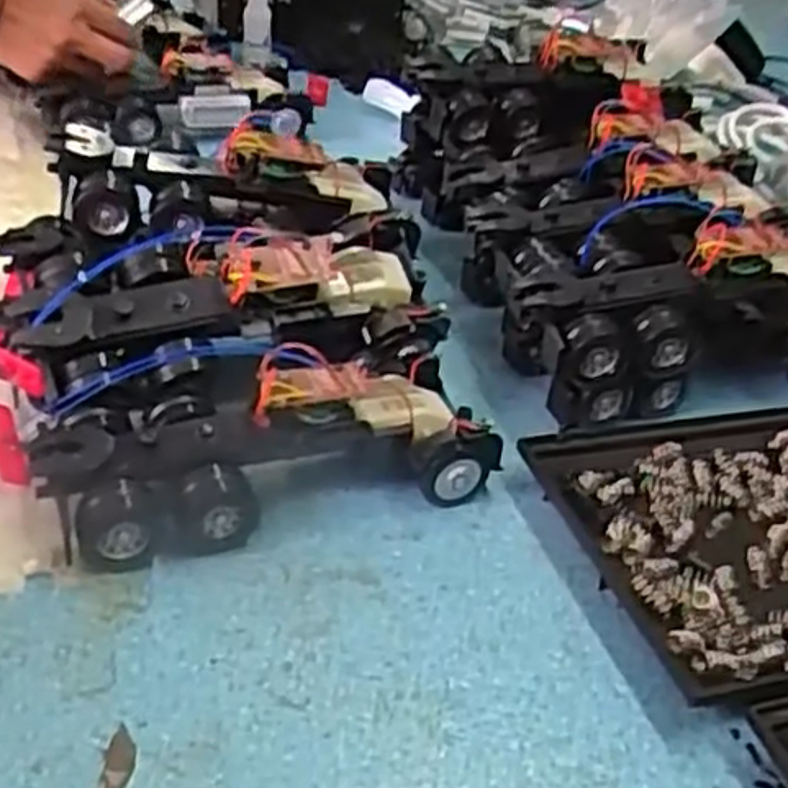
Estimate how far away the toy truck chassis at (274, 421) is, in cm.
44.8
